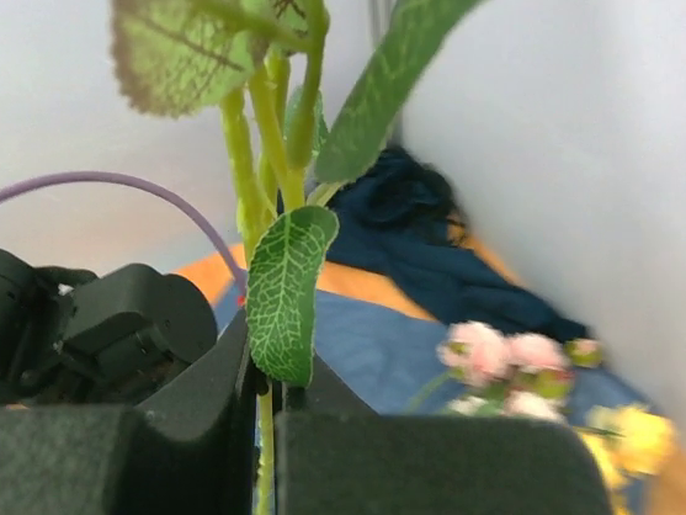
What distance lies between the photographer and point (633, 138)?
440 millimetres

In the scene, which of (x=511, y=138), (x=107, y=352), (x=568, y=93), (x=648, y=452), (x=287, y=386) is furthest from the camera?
(x=511, y=138)

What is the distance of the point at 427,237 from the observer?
0.73 metres

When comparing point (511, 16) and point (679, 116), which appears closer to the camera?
point (679, 116)

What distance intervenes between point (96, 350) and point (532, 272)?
523 millimetres

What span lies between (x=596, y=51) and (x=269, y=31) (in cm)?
43.1

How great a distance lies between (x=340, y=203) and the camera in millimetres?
775

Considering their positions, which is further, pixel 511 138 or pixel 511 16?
pixel 511 138

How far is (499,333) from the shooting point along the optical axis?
623 mm

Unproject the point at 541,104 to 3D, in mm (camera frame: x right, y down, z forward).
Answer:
(187, -146, 519)

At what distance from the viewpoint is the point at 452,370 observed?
0.62m

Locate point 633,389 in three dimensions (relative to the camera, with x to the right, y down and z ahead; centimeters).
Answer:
(29.5, 13.5, 57.0)

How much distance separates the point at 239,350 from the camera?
0.10 meters

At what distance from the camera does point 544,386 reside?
562mm

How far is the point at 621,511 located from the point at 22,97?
0.74 meters

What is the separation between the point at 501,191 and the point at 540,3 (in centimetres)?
22.9

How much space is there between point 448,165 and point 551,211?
196mm

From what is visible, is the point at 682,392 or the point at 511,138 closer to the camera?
the point at 682,392

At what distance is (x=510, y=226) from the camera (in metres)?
0.66

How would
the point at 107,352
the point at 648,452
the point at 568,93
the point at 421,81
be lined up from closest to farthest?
1. the point at 107,352
2. the point at 648,452
3. the point at 568,93
4. the point at 421,81

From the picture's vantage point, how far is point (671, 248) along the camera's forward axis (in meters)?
0.45

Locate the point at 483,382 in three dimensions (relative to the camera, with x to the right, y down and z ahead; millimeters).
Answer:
(146, 131, 573)

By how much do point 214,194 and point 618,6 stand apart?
55.6 cm
